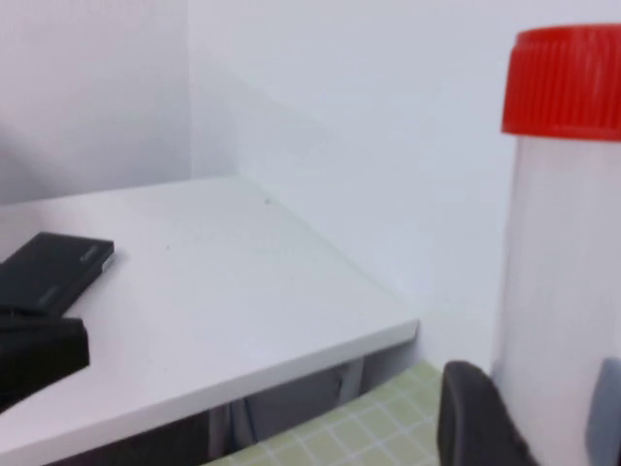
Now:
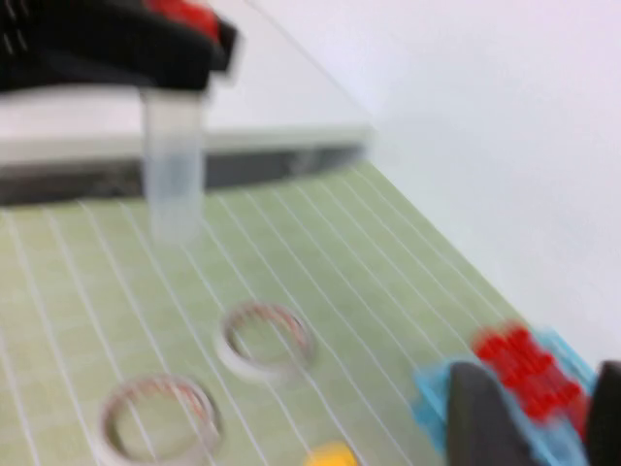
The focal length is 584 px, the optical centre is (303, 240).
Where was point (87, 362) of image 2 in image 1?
out of view
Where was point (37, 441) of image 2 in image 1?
out of view
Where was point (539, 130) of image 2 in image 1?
out of view
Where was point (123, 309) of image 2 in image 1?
out of view
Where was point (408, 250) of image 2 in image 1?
out of view
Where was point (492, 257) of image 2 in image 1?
out of view
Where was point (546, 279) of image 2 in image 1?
out of view
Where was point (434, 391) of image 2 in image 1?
out of view
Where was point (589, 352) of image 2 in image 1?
out of view
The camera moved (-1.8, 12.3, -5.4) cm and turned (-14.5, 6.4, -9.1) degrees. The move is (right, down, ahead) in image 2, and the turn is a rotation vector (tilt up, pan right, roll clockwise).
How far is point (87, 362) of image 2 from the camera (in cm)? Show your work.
Match in image 1: out of view, so can't triangulate
Depth by eye ≈ 53.0 cm
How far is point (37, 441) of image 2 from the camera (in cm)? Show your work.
Match in image 1: out of view, so can't triangulate
Depth by eye ≈ 46.6 cm
